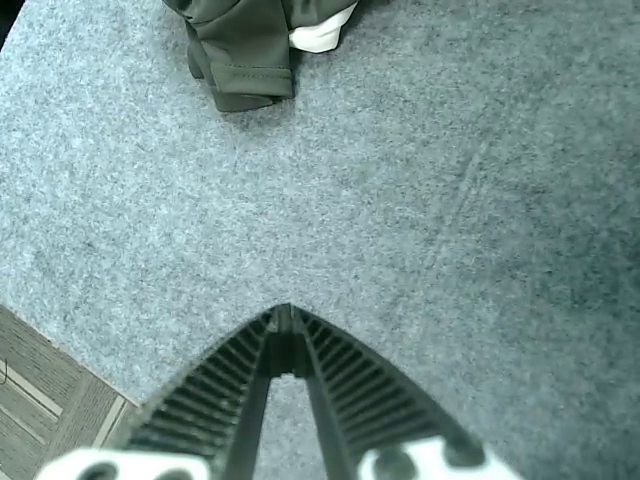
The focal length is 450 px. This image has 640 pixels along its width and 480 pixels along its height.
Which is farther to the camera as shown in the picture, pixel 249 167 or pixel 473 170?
pixel 249 167

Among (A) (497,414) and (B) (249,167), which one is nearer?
(A) (497,414)

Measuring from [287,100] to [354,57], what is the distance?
2.05 inches

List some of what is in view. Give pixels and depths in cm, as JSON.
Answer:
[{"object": "dark shirt", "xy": [240, 49], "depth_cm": 28.9}]

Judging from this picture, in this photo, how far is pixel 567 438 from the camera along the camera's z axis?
24.4 cm

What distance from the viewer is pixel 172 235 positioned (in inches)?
12.59

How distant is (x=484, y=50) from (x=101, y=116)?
275 millimetres

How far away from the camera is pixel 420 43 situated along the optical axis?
28.6cm

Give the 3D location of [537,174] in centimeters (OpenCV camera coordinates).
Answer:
(12.7, -3.9, 26.2)

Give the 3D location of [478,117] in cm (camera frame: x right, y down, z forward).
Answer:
(9.7, -7.5, 27.3)

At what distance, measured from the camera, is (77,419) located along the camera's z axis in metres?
1.098

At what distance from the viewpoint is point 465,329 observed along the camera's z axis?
10.38 inches

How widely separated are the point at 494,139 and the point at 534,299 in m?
0.096

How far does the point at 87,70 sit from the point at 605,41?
35.7 centimetres

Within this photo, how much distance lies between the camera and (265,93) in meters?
0.291

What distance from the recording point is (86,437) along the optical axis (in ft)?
3.576

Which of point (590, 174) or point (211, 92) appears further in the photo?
point (211, 92)

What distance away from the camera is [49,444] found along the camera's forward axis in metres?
1.110
